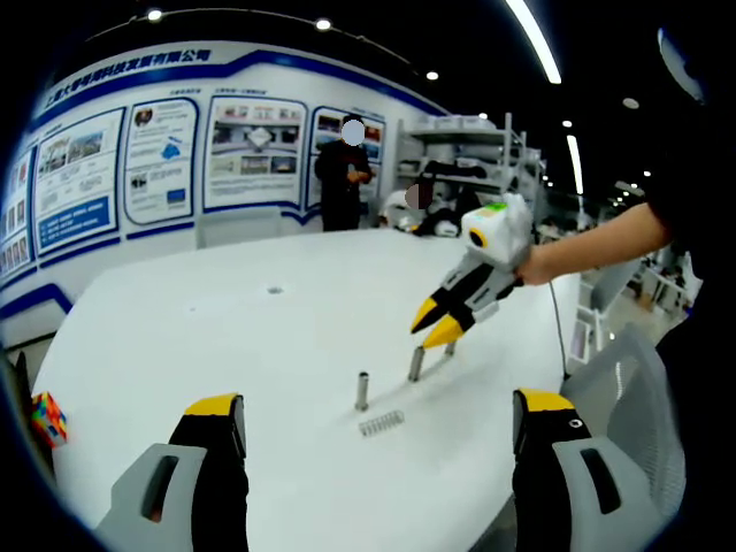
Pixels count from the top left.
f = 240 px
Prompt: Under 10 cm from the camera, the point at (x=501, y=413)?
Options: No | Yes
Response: No

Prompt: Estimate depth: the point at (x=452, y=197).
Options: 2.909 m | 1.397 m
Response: 2.909 m

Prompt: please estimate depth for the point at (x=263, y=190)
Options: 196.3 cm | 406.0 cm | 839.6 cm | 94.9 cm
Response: 196.3 cm

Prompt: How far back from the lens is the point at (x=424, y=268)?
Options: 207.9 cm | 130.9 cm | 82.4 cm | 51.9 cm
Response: 82.4 cm

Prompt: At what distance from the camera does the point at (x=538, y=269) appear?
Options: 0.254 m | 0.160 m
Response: 0.254 m

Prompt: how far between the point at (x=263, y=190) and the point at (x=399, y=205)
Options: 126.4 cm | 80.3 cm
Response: 126.4 cm

